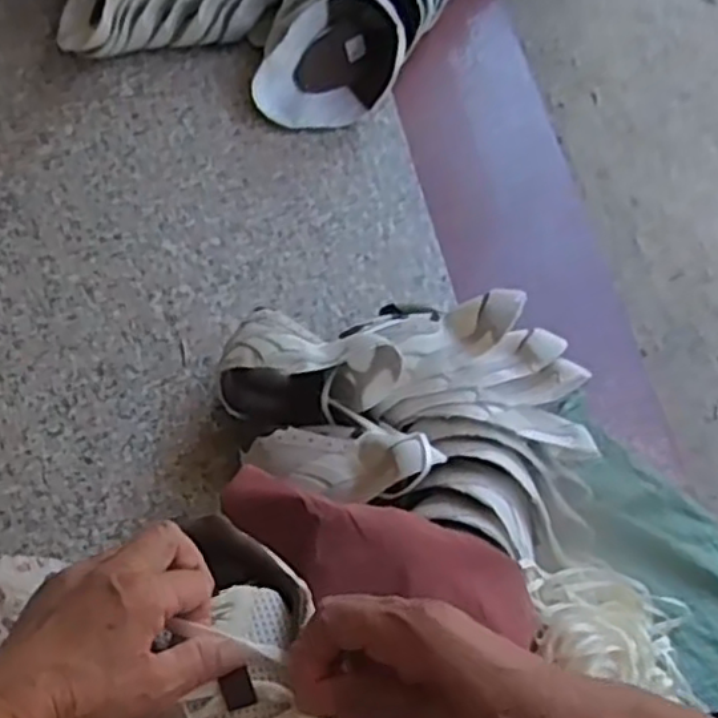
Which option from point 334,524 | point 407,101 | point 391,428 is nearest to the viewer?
point 334,524

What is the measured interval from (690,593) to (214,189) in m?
0.753

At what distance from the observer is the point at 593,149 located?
132.3 centimetres

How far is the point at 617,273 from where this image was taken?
47.47 inches

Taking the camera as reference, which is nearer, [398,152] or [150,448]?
[150,448]

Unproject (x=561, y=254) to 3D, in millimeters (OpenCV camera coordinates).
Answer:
(263, -133, 1252)

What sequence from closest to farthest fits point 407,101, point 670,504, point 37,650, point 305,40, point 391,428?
point 37,650, point 391,428, point 670,504, point 305,40, point 407,101

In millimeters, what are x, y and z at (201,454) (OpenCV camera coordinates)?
(-183, 110, 912)

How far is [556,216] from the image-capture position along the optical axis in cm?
126.8

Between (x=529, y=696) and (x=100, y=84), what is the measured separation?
1070 mm

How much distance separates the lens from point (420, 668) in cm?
33.4

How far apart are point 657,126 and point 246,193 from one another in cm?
68.7

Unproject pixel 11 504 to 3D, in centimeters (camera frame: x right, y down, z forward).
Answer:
(-38.1, 15.8, 82.0)

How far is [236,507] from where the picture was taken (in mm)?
500

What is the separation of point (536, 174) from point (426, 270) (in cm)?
27.1

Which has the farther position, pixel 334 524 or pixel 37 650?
pixel 334 524

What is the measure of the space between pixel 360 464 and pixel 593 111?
0.824m

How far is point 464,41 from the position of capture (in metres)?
1.398

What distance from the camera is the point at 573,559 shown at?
883 mm

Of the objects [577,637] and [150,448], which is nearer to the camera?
[577,637]

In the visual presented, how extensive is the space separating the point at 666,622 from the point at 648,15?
1.103 metres

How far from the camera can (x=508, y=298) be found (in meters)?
0.905

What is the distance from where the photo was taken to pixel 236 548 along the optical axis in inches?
17.45
